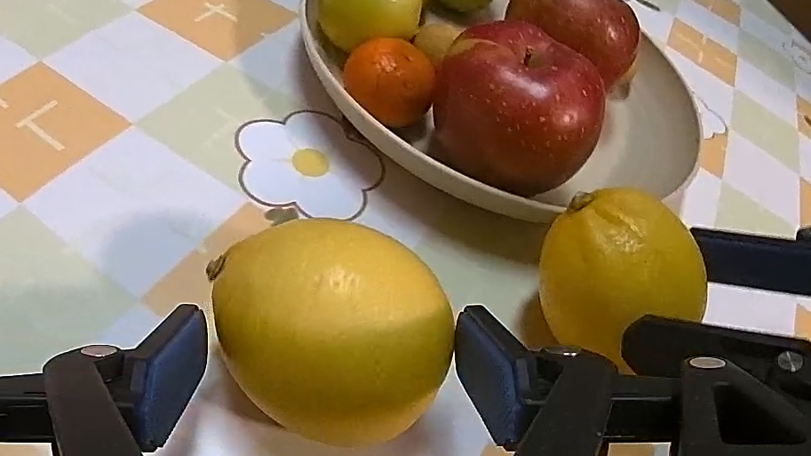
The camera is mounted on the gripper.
Going from the red apple at 519,102 to the yellow lemon at 331,323 in camera left/right, up/down and forward/back terms: 0.062 metres left, 0.054 metres down and 0.072 metres back.
The yellow lemon at 331,323 lies, in relation to the beige plate at 648,146, on the left side of it in the image.
Pushing the yellow lemon at 331,323 to the beige plate at 648,146 moves it, in depth from the camera, farther
Vertical direction of the beige plate at 648,146 from the yellow lemon at 331,323 in the frame: up
